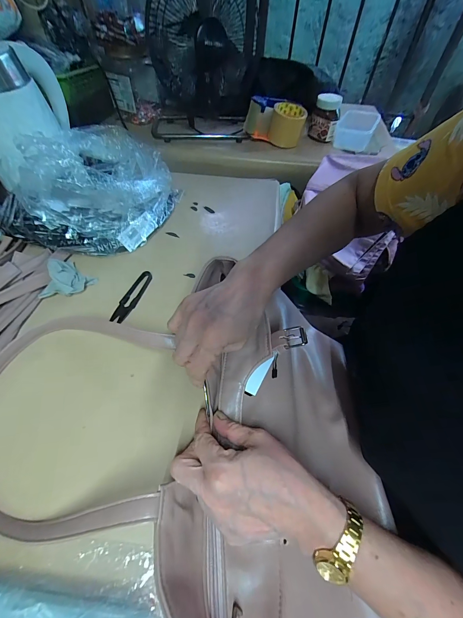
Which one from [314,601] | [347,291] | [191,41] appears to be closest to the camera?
[314,601]

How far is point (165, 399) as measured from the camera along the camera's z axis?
309 mm

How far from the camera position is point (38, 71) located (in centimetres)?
49.6

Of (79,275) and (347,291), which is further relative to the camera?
(347,291)

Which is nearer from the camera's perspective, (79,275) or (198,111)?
(79,275)

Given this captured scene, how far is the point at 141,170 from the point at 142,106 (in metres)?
0.523

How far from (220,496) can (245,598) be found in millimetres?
79

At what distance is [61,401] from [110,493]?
115 millimetres

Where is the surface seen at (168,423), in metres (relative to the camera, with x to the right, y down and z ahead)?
(-0.070, 0.126, 0.292)

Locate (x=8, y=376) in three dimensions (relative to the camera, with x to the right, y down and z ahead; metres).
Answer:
(-0.265, 0.080, 0.316)

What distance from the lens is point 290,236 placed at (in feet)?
1.037

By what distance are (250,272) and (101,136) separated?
0.464 metres

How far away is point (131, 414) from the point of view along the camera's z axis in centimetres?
29.7

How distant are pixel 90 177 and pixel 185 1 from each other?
1.614ft

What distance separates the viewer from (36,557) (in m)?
0.226

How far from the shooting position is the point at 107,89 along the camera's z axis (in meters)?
0.746

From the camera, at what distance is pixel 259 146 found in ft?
2.472

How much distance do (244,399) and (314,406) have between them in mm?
101

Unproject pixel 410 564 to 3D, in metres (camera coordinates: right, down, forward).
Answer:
(0.129, 0.183, 0.190)

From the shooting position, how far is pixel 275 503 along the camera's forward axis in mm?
204

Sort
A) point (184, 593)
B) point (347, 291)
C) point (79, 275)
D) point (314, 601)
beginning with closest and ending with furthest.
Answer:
point (184, 593), point (314, 601), point (79, 275), point (347, 291)

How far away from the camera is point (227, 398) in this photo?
0.297m

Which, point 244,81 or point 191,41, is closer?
point 191,41
